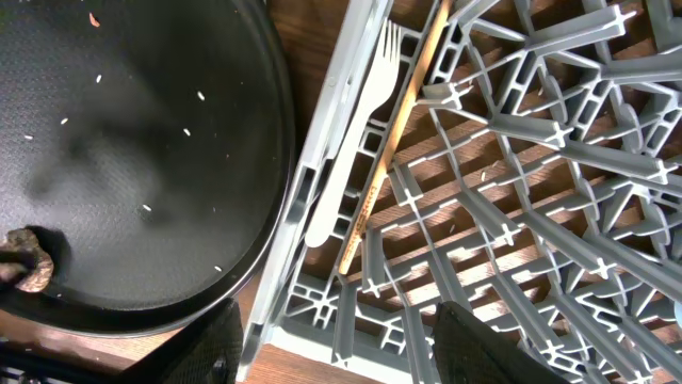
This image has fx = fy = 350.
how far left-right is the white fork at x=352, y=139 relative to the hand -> Right 0.9 centimetres.
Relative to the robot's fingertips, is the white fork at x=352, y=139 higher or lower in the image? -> Higher.
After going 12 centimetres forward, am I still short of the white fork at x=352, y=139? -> Yep.
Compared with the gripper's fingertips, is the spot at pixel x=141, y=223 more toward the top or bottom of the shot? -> Top.
